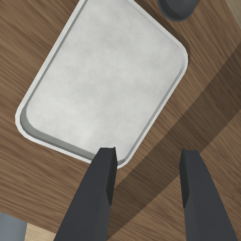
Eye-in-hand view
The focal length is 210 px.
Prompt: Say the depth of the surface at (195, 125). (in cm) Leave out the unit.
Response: 47.1

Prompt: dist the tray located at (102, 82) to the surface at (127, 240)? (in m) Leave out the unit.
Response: 0.394

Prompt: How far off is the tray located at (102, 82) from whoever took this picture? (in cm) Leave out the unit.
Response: 38.1

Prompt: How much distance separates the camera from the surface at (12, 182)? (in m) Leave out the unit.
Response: 0.397

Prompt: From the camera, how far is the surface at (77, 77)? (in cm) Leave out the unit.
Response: 36.8

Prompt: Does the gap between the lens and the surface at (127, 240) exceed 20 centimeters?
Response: Yes

